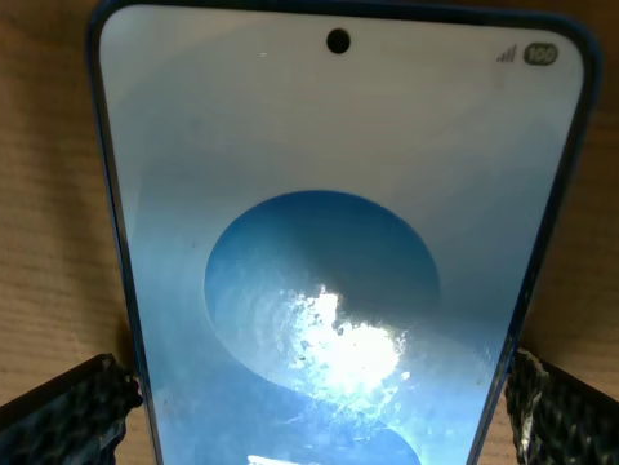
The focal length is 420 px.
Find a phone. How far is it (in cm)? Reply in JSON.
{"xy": [339, 137], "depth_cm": 6.8}
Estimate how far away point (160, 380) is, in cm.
9.0
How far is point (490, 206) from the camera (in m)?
0.072
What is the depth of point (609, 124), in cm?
6.9
